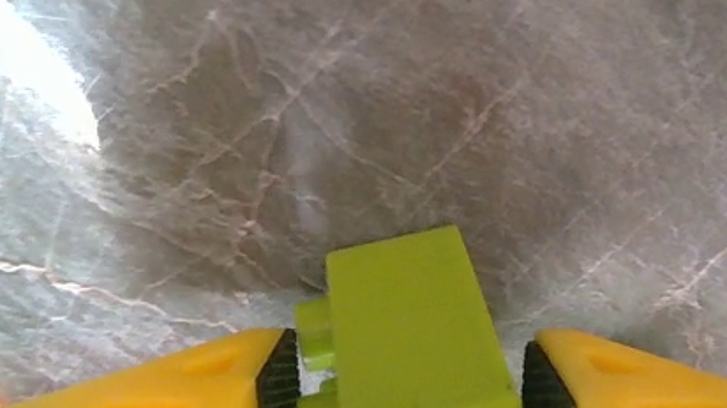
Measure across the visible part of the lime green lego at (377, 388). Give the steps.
True size ≈ 2.7 cm
Endpoints: (301, 397), (508, 373)
Size in pixels = √((508 - 301)² + (397 - 373)²) = 208 px
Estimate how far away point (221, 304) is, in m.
0.10
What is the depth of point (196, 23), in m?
0.08
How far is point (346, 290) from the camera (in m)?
0.09
